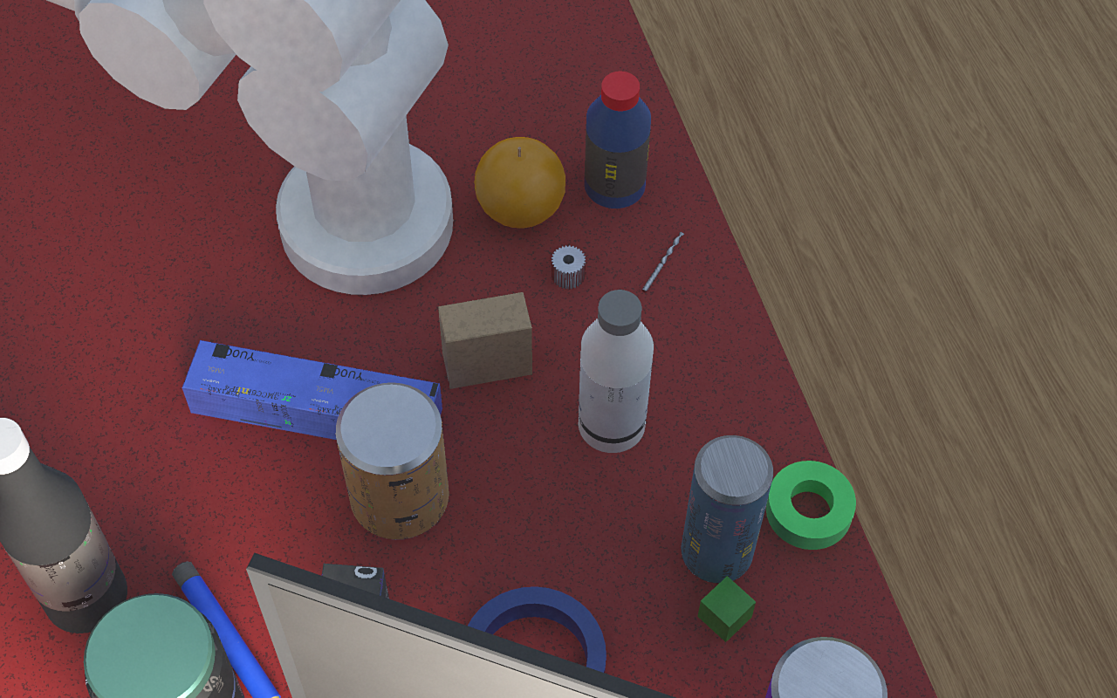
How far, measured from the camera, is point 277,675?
3.833ft

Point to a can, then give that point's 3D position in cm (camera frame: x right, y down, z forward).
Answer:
[725, 508], at (11.1, 10.6, 110.3)

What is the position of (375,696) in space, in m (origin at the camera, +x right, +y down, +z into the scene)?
(-0.086, 0.163, 0.775)

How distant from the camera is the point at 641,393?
120.6 cm

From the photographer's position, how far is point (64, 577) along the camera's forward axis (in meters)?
1.11

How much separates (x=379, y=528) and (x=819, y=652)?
0.34 m

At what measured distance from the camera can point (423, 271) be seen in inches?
52.94

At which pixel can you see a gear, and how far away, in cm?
(568, 267), 133.0 cm

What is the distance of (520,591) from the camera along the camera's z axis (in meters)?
1.18

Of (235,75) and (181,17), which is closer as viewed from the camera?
(181,17)

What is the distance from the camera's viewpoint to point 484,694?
28.31 inches

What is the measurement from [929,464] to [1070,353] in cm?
29.1

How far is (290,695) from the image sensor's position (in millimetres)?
1160

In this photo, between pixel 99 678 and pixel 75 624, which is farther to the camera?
pixel 75 624

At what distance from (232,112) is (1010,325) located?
138.0 centimetres

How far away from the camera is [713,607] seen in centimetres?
116.9

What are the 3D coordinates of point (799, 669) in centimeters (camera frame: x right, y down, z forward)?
(15.4, 20.5, 105.8)

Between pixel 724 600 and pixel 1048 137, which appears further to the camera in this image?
pixel 1048 137

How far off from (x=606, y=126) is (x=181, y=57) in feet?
1.09
